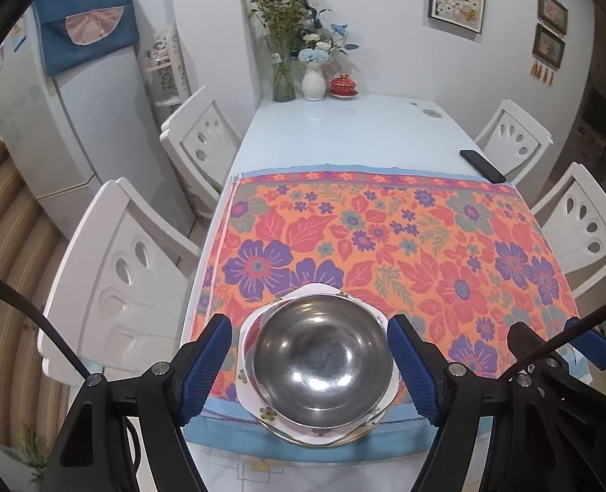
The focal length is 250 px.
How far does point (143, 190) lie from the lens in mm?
984

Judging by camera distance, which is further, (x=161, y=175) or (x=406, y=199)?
(x=161, y=175)

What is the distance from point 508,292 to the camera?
338mm

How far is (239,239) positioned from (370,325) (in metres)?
0.30

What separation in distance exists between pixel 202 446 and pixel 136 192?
1.452ft

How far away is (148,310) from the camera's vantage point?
0.38 meters

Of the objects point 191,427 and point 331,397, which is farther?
point 191,427

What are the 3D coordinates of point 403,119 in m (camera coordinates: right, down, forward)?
(0.350, -0.448, 0.764)

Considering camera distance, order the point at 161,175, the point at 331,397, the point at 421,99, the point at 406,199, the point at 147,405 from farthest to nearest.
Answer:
the point at 161,175 → the point at 421,99 → the point at 406,199 → the point at 331,397 → the point at 147,405

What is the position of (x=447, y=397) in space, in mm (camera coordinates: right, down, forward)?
(47, 50, 62)

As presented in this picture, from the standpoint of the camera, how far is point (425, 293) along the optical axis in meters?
0.36

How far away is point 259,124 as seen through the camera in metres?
0.75

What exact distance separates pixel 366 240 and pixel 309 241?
99 millimetres

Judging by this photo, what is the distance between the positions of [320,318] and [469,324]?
0.27 m

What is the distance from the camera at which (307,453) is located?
230 millimetres

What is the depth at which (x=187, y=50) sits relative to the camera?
2.041ft

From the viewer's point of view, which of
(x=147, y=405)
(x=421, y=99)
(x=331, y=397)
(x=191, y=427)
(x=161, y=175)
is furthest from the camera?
(x=161, y=175)

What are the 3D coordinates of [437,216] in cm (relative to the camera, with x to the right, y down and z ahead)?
(26.9, -6.1, 45.5)

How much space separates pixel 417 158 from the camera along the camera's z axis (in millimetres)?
599

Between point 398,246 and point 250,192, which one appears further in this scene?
point 250,192

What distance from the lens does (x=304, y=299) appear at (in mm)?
211

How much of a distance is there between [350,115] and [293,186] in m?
0.45

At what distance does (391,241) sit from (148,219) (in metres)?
0.46
